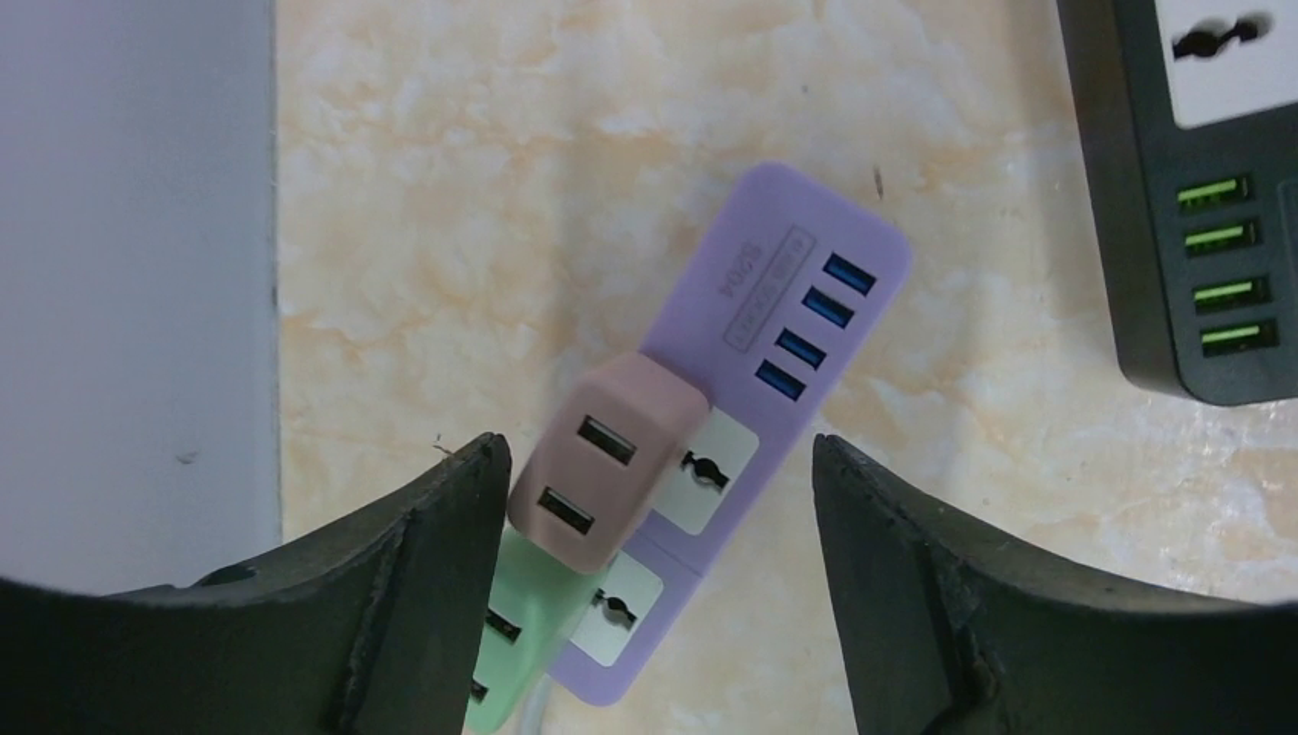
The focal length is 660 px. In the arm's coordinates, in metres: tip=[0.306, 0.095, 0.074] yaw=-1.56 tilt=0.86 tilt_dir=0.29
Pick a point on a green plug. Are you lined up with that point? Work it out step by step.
Green plug: pixel (542, 596)
Going straight down, the gripper lands at: (659, 453)
Offset right in the picture ≈ -0.024 m
Offset up in the picture ≈ -0.032 m
Picture right, in the arm's axes = (cos(yaw), sin(yaw)) = (cos(-1.56), sin(-1.56)) = (0.011, -1.000)
Picture up, in the arm's axes = (-sin(yaw), cos(yaw)) = (1.000, 0.011)
Move = offset right × picture right + offset up × picture up = -0.024 × (0.011, -1.000) + (-0.032) × (1.000, 0.011) = (-0.032, 0.024) m
Target = tip + move = (0.306, 0.095) + (-0.032, 0.024) = (0.274, 0.119) m
Length of the move = √((-0.032)² + 0.024²) = 0.040 m
Lined up (within 0.02 m)? 0.040 ≥ 0.02, so no
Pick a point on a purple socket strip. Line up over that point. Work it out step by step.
Purple socket strip: pixel (795, 248)
Going straight down, the gripper lands at: (659, 453)
Offset right in the picture ≈ 0.027 m
Offset up in the picture ≈ 0.048 m
Picture right, in the arm's axes = (cos(yaw), sin(yaw)) = (cos(-1.56), sin(-1.56)) = (0.011, -1.000)
Picture up, in the arm's axes = (-sin(yaw), cos(yaw)) = (1.000, 0.011)
Move = offset right × picture right + offset up × picture up = 0.027 × (0.011, -1.000) + 0.048 × (1.000, 0.011) = (0.048, -0.026) m
Target = tip + move = (0.306, 0.095) + (0.048, -0.026) = (0.354, 0.069) m
Length of the move = √(0.048² + (-0.026)²) = 0.055 m
Lined up before moving (within 0.02 m)? 0.055 ≥ 0.02, so no
